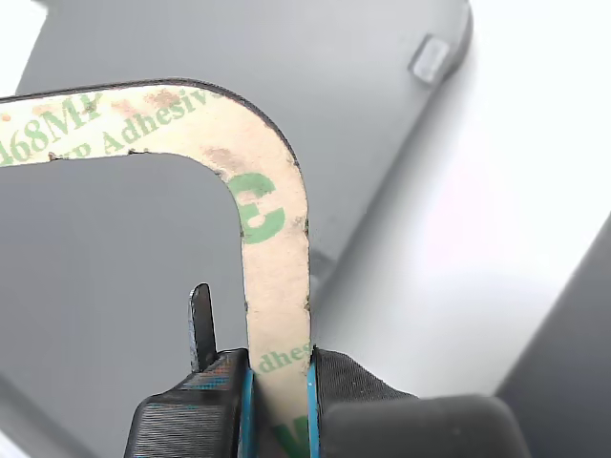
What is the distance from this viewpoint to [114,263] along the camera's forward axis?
0.232m

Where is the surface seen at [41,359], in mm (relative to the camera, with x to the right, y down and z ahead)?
(-117, 49, 253)

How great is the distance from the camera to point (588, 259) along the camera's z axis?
237 millimetres

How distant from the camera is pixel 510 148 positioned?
237 mm

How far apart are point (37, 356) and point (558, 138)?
0.229 m

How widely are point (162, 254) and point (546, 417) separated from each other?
0.555ft

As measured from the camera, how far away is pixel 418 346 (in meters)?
0.262

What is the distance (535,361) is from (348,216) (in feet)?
0.352

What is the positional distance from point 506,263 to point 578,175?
45 mm

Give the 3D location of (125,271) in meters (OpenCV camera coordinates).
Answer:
(-0.069, 0.010, 0.231)

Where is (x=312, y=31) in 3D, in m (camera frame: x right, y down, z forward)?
(-0.001, -0.067, 0.196)

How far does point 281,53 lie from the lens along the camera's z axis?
201 mm

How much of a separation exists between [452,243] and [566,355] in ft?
0.221

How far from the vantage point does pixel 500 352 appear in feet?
0.835

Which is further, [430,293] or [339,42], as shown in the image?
[430,293]

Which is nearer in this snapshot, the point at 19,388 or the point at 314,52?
the point at 314,52

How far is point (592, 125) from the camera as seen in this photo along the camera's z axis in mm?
226

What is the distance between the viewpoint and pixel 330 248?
0.684ft

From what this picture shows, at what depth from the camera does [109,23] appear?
0.214 m

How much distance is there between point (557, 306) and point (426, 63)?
0.123 meters

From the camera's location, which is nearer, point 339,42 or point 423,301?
point 339,42
